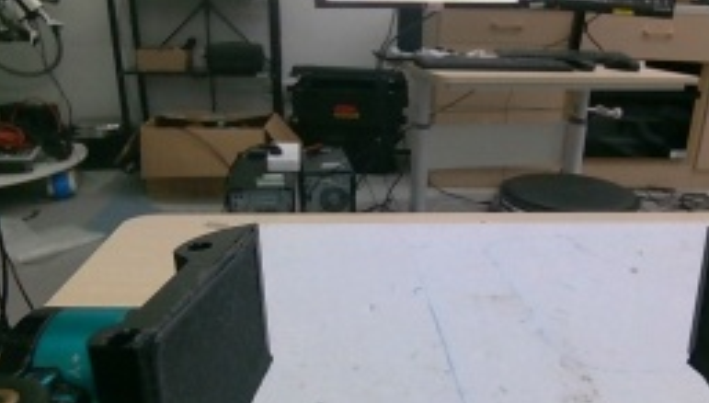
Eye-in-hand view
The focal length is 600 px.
Pick the farther one: the point at (x=393, y=296) or the point at (x=302, y=128). -> point at (x=302, y=128)
What distance is the point at (x=37, y=122) from the camera at, in m? -> 2.79
Does the gap between the lens and the point at (x=238, y=133) exceed 6 m? -> no
Measure the straight-line distance from the point at (x=528, y=100) to the point at (x=200, y=12). (in m) -> 1.73
I want to know how far the point at (x=200, y=12) is from the camera. (in m) -> 3.16
